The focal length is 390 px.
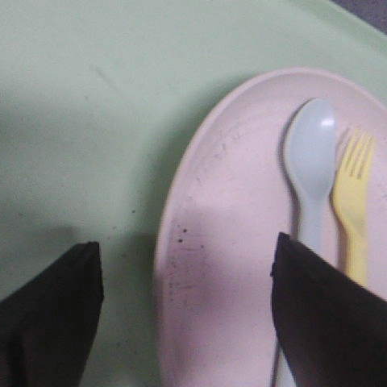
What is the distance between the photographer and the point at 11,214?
0.129 m

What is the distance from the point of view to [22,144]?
13.5 centimetres

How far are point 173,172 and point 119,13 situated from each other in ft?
0.234

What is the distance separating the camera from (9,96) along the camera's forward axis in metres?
0.135

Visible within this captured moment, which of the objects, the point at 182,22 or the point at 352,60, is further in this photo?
the point at 352,60

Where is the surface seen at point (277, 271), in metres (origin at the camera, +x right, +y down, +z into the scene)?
(0.024, 0.022, 0.114)

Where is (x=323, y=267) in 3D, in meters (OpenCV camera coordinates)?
(0.031, 0.018, 0.098)

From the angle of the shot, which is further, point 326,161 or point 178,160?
point 326,161

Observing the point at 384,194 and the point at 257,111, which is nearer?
the point at 257,111

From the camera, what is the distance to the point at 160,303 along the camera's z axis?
5.10 inches

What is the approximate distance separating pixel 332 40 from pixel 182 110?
0.131m

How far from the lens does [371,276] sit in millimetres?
230

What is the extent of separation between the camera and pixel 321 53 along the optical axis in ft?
0.793

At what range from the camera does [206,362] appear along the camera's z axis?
159mm

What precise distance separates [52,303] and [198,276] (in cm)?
8.7

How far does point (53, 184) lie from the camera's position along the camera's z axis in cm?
13.8

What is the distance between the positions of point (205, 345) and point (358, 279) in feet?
0.312
